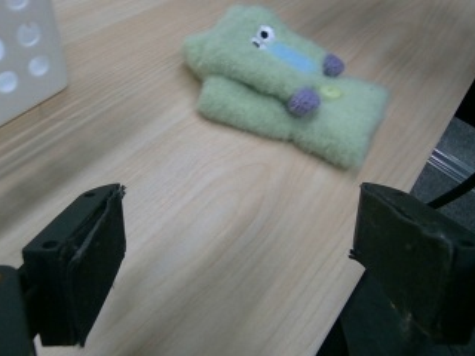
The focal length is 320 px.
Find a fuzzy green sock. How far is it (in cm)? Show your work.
Location: (276, 92)
Edges: (184, 44), (382, 116)
Apparent size = √((382 - 184)² + (116 - 44)²) = 211 px
Actual size ≈ 11.1 cm
Depth = focal length · actual size / apparent size = 320 · 11.1 / 211 = 16.8 cm
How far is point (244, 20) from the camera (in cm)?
18.1
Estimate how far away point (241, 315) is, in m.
0.119
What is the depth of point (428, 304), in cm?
6.6
